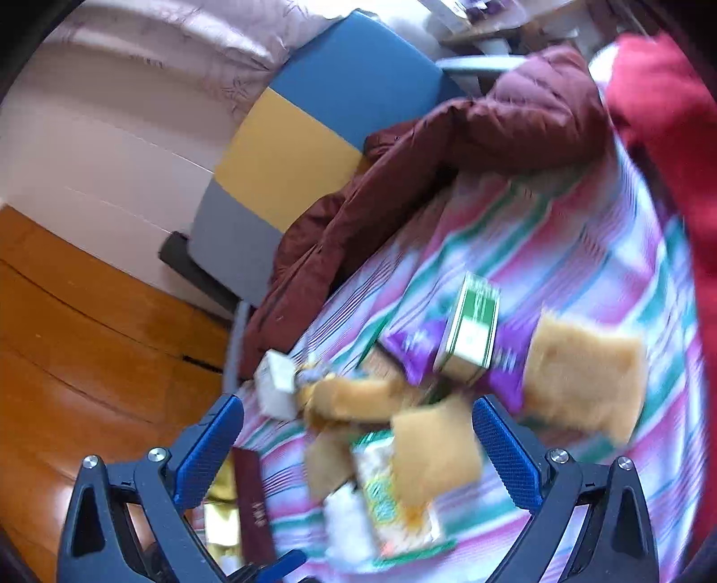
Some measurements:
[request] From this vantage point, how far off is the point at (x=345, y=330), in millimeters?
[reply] 356 millimeters
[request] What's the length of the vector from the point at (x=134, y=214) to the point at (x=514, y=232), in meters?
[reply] 1.520 meters
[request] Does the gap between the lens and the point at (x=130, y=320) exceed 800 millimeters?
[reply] yes
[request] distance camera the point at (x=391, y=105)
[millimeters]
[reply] 607 millimeters
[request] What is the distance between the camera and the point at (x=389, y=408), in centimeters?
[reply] 20.7 centimeters
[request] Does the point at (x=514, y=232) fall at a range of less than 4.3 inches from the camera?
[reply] no
